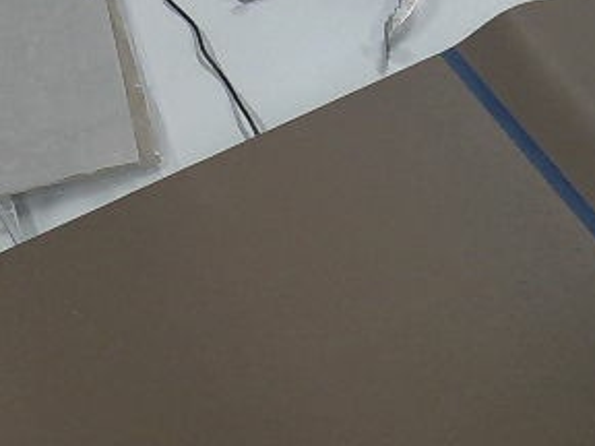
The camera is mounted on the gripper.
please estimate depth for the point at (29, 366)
Somewhere near 557 mm.
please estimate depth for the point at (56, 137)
Somewhere near 782 mm.
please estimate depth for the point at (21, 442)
Somewhere near 529 mm.
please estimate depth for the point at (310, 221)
Somewhere near 600 mm.
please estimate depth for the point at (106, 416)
Somewhere near 535 mm.
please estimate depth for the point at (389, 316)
Somewhere near 557 mm.
